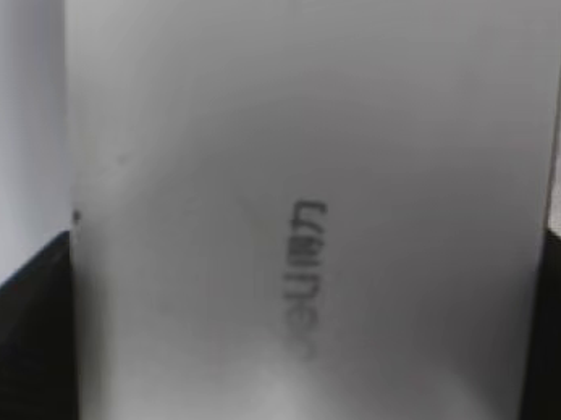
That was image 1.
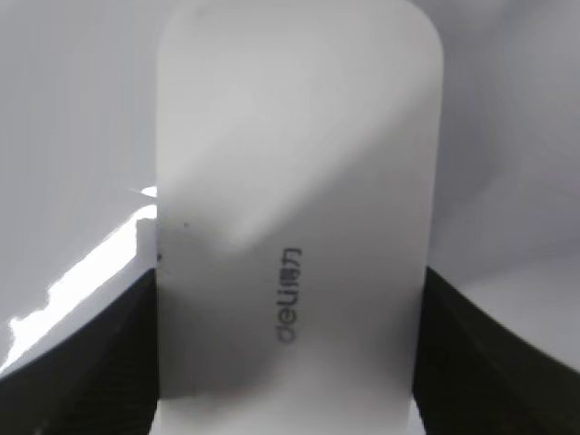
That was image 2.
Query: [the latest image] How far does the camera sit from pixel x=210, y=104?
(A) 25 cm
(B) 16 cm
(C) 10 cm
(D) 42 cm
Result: C
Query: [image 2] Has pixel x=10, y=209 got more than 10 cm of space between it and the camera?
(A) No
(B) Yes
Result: B
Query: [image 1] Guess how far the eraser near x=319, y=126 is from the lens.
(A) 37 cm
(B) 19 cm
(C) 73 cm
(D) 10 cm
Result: D
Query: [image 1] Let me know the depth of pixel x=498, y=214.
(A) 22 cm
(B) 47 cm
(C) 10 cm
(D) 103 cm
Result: C
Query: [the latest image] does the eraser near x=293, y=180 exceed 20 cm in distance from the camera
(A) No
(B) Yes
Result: A
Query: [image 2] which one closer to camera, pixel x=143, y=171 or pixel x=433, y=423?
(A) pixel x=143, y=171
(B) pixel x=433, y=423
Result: B
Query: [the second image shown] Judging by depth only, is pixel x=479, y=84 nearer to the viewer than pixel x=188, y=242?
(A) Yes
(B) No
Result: B
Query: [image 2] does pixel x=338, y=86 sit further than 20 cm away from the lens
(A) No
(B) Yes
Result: A
